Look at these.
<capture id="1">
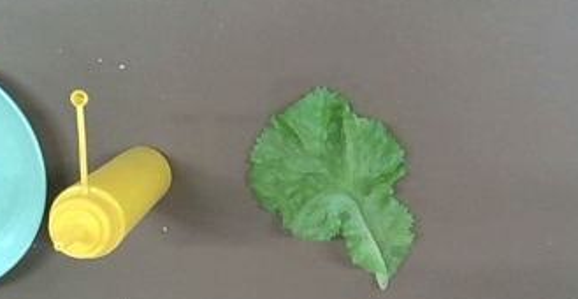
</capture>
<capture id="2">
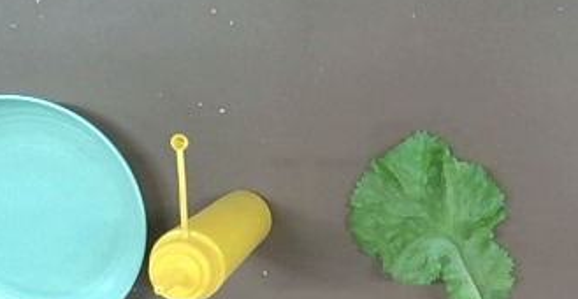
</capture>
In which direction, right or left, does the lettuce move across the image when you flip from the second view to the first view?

left

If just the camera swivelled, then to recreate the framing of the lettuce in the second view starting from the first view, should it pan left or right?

left

